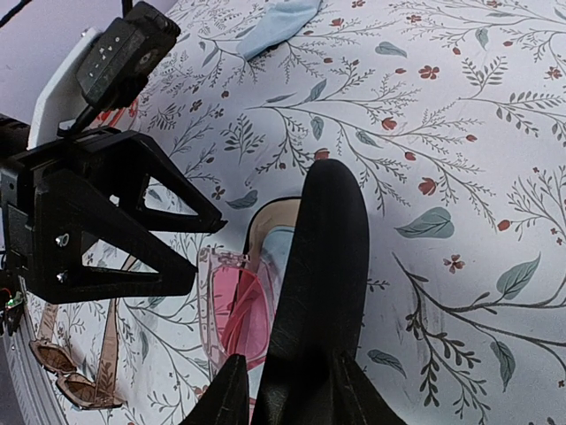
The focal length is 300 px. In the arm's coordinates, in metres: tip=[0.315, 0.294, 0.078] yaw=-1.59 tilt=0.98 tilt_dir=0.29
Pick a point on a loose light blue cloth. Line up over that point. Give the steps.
Loose light blue cloth: at (279, 21)
Going straight down, the gripper lands at: (288, 365)
Offset right in the image ≈ -0.028 m
Offset up in the image ≈ 0.331 m
Image right, in the arm's axes = (cos(yaw), sin(yaw)) = (cos(-1.59), sin(-1.59)) = (-0.019, -1.000)
Image up, in the arm's axes = (-sin(yaw), cos(yaw)) = (1.000, -0.019)
Move = offset right × image right + offset up × image up = -0.028 × (-0.019, -1.000) + 0.331 × (1.000, -0.019) = (0.332, 0.022) m
New position = tip + move = (0.315, 0.294) + (0.332, 0.022) = (0.647, 0.316) m
Distance to move = √(0.332² + 0.022²) = 0.333 m
Lined up to begin with (within 0.02 m)? 0.333 ≥ 0.02, so no
